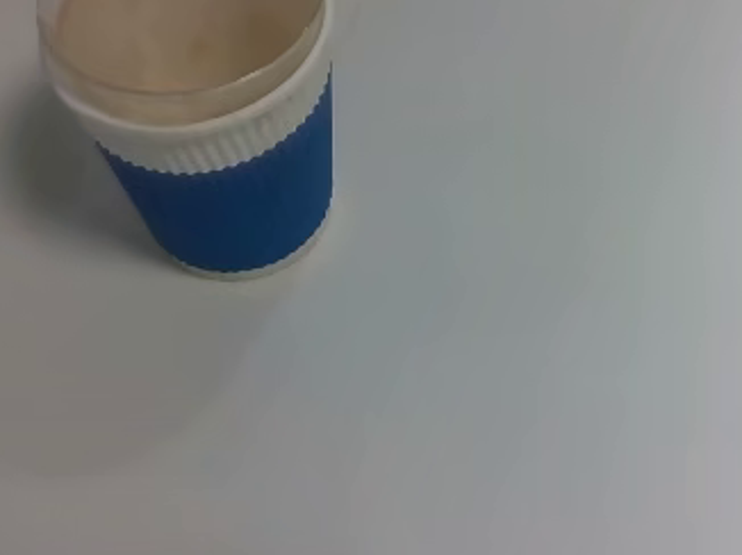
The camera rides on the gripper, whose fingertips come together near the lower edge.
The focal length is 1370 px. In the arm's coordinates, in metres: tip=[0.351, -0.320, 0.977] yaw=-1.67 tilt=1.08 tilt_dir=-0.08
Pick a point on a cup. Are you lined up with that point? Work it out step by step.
Cup: pixel (224, 167)
Spot straight below the gripper: below the picture
Offset right in the picture ≈ -0.070 m
Offset up in the picture ≈ 0.173 m
Picture right, in the arm's axes = (cos(yaw), sin(yaw)) = (cos(-1.67), sin(-1.67)) = (-0.099, -0.995)
Picture up, in the arm's axes = (-sin(yaw), cos(yaw)) = (0.995, -0.099)
Move = offset right × picture right + offset up × picture up = -0.070 × (-0.099, -0.995) + 0.173 × (0.995, -0.099) = (0.179, 0.053) m
Goal = tip + move = (0.351, -0.320) + (0.179, 0.053) = (0.530, -0.267) m
Distance to move = √(0.179² + 0.053²) = 0.187 m
Lined up (within 0.02 m)? 0.187 ≥ 0.02, so no
